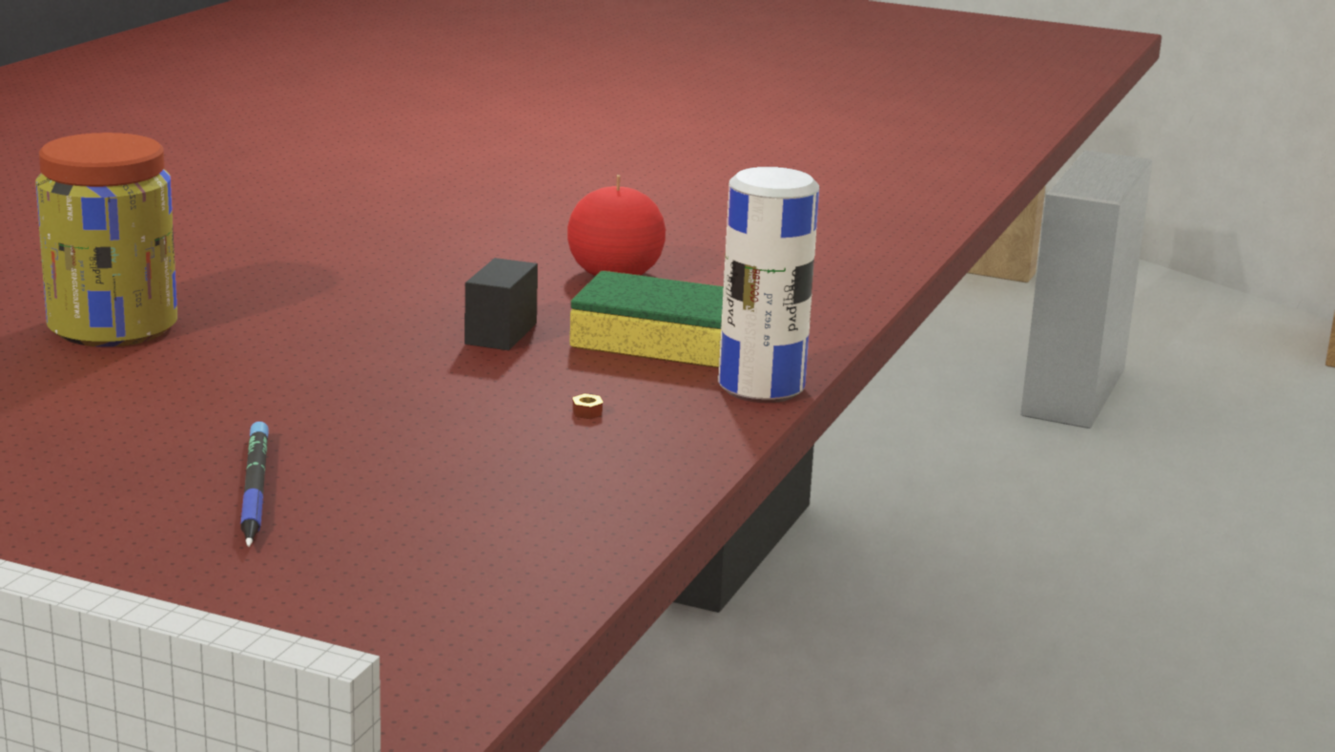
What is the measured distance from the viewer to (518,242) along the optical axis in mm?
1477

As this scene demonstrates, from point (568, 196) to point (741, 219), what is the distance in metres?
0.446

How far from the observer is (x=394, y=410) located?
117.2 centimetres

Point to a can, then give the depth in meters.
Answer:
(768,283), 1.175 meters

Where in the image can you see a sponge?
(648, 319)

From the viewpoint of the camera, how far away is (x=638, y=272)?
4.561ft

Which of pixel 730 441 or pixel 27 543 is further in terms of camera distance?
pixel 730 441

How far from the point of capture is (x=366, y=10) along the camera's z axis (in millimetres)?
2230

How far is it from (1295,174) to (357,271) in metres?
3.197

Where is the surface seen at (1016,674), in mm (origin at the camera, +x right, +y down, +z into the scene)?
(481, 411, 2761)

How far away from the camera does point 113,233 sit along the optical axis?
1.217 metres

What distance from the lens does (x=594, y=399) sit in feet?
3.874

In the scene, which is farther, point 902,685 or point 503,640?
point 902,685

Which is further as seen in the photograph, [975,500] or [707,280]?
[975,500]

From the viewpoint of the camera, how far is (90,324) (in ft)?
4.054

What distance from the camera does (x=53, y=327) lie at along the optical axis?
1.250 m

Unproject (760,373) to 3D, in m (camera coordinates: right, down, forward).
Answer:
(0.056, -0.001, 1.195)

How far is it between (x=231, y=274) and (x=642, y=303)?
1.018 ft

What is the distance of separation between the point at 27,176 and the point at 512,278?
52.2 centimetres
